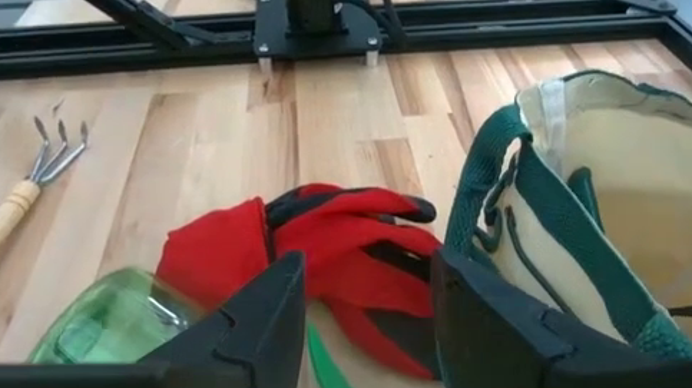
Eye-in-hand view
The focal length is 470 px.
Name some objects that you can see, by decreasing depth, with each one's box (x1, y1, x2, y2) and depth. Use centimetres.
- red and black glove: [156, 185, 440, 379]; 25.0 cm
- green plastic bottle: [29, 268, 199, 364]; 20.9 cm

